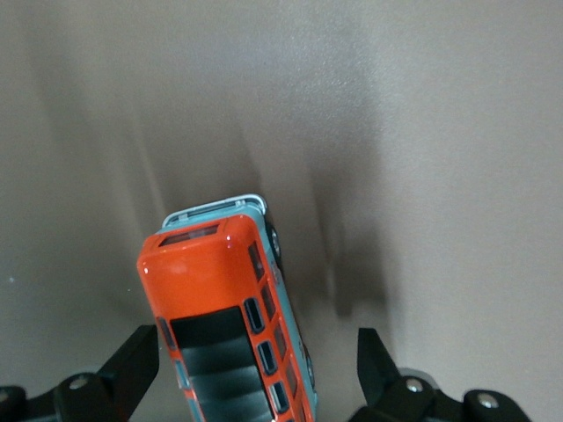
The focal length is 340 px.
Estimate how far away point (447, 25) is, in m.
0.141
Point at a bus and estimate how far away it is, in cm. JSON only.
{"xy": [209, 270], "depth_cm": 11.8}
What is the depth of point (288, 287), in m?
0.172
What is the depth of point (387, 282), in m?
0.168
